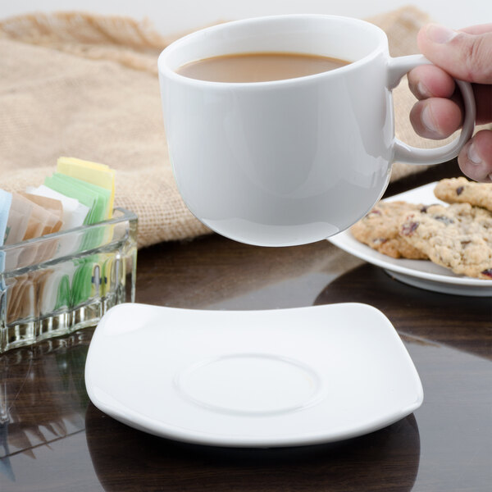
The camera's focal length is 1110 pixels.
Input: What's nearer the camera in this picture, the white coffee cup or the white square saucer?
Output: Should be the white coffee cup.
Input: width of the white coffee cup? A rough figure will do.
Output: 3 in, roughly.
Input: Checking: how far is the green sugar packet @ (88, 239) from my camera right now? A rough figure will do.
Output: 21 in from the camera.
